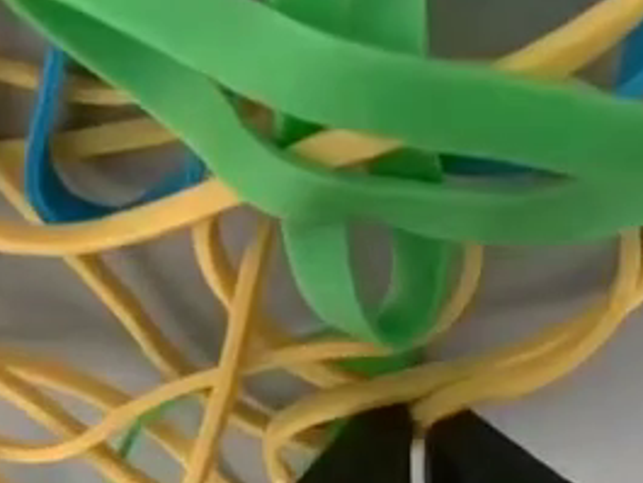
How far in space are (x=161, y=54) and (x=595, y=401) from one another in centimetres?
6.9

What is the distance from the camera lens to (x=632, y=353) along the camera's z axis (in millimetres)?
95

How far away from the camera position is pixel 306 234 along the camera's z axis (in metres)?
0.081

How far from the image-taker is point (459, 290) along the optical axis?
9.0 centimetres

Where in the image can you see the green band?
(406, 124)

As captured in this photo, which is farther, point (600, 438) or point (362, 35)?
point (600, 438)

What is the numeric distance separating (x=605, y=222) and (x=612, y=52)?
0.054 ft

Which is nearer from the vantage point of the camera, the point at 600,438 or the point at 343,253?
the point at 343,253

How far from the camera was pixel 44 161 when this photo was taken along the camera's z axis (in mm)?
90

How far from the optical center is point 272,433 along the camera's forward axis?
104 millimetres

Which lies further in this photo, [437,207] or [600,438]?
[600,438]

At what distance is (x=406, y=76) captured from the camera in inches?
2.51

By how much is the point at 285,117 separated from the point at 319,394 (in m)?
0.043

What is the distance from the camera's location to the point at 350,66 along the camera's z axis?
2.51 inches

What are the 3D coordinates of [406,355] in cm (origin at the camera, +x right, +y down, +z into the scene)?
(1.1, 1.4, 9.8)

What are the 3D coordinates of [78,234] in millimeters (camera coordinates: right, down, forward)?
(-26, -1, 85)

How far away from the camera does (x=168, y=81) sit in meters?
0.072

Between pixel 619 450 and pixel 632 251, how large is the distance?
0.111 feet
